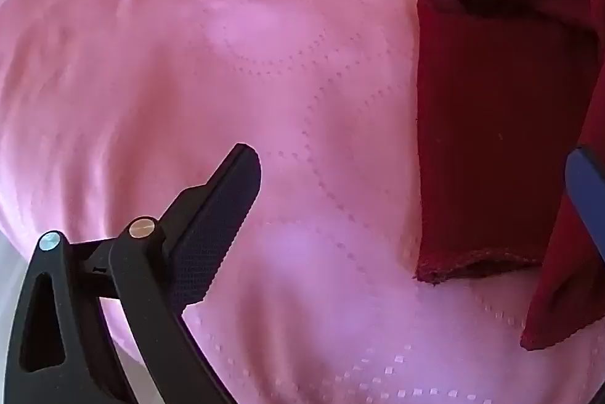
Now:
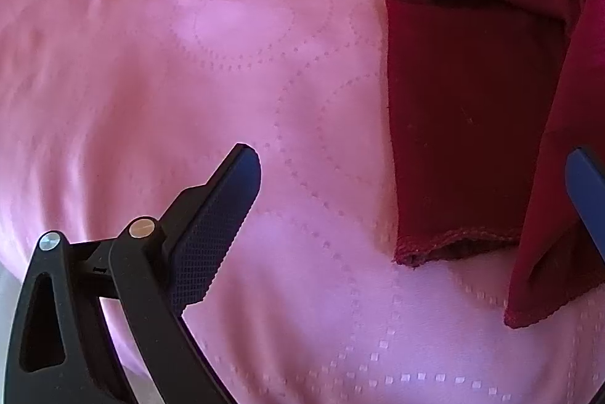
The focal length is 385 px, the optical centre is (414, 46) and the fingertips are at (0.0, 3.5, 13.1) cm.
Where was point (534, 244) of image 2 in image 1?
[557, 267]
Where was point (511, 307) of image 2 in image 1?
[529, 329]
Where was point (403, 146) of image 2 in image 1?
[430, 160]
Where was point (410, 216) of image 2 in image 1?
[433, 232]
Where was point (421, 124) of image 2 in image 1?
[450, 139]
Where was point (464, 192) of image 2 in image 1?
[490, 210]
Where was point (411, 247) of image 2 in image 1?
[434, 265]
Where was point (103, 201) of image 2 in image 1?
[126, 201]
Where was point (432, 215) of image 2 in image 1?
[456, 233]
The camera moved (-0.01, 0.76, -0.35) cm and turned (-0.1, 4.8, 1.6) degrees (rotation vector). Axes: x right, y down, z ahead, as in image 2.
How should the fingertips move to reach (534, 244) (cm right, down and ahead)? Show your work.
Match in image 1: (557, 267)
Lens distortion: too large to triangulate
Estimated depth ≈ 14.9 cm
Right of the camera ≈ 5.3 cm
Down from the camera ≈ 8.8 cm
Offset = (right, down, depth) - fingertips = (5.3, 8.8, 14.9) - (0.0, 3.5, 13.1) = (5.3, 5.3, 1.8) cm
Between the fingers? no
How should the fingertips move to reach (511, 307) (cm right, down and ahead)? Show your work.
Match in image 1: (529, 329)
Lens distortion: too large to triangulate
Estimated depth ≈ 13.7 cm
Right of the camera ≈ 4.3 cm
Down from the camera ≈ 11.5 cm
Offset = (right, down, depth) - fingertips = (4.3, 11.5, 13.7) - (0.0, 3.5, 13.1) = (4.3, 8.0, 0.6) cm
Between the fingers? no
